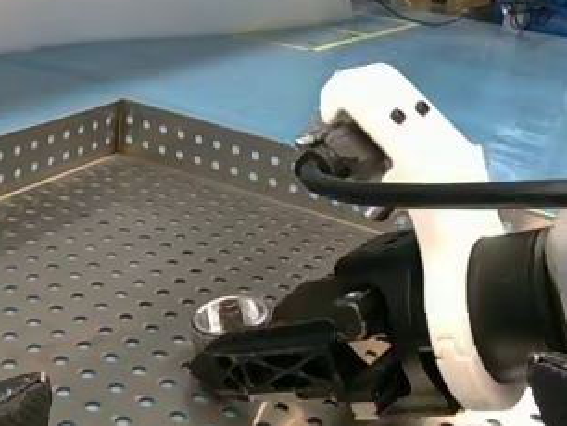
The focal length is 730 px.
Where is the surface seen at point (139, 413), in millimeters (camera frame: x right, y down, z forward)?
(-53, 74, 260)

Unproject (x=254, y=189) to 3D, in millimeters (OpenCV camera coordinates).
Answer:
(-19, -14, 487)

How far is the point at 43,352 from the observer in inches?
11.26

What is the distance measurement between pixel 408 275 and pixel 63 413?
13.2cm

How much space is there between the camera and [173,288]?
351mm

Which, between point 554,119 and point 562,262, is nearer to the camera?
point 562,262

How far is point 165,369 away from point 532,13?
123.7cm

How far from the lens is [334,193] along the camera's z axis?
0.199 metres

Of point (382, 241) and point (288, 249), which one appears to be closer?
point (382, 241)

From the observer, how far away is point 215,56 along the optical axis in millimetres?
860

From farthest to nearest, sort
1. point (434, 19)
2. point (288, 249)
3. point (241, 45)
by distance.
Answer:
1. point (434, 19)
2. point (241, 45)
3. point (288, 249)

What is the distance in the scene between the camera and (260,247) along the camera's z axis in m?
0.410

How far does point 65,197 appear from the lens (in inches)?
17.10

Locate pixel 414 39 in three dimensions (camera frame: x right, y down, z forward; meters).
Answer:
(0.189, -0.250, 1.117)

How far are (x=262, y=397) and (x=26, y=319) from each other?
11.0 centimetres

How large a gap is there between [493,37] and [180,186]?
2.861ft

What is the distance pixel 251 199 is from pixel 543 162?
0.312 meters

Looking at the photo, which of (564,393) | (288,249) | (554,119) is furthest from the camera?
(554,119)

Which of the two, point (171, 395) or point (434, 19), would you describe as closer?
point (171, 395)

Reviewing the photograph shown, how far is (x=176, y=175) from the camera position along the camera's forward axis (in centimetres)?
49.5

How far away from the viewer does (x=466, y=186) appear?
17.7 centimetres

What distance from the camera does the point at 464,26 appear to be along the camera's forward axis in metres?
1.300

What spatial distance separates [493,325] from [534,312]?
0.040ft
